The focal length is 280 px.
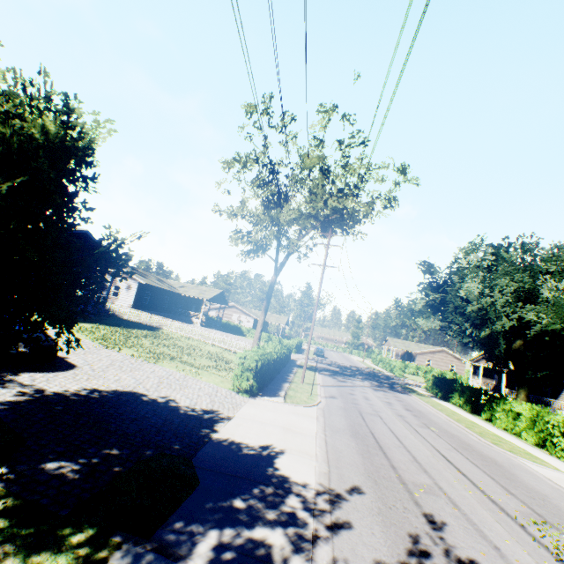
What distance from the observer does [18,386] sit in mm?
8273

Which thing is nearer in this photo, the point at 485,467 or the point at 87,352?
the point at 485,467

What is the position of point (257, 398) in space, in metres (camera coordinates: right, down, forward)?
(-1.21, 5.83, 14.07)

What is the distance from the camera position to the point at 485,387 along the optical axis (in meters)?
46.0

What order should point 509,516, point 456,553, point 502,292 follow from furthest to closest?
point 502,292, point 509,516, point 456,553

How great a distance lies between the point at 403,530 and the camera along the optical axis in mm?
6090

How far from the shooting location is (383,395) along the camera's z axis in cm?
2347

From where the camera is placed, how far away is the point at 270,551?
4.77 metres

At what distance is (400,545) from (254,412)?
7167 millimetres

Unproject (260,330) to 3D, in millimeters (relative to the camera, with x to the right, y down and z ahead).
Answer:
(-2019, 4574, 26375)

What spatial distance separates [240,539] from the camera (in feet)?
15.9

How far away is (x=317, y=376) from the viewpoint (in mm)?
25375

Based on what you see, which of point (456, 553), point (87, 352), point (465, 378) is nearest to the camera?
point (456, 553)

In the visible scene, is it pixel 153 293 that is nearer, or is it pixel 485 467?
pixel 485 467

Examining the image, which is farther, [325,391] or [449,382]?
[449,382]

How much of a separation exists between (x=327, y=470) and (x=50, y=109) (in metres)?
9.87

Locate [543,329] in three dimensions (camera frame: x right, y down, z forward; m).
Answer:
(15.46, 2.79, 16.69)

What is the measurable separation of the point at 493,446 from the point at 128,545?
56.5 feet

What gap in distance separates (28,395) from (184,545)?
21.8 feet

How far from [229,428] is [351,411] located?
8.56 meters

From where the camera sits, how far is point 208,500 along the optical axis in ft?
18.7

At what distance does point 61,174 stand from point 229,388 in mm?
12326

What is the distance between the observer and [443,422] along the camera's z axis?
17.9 m
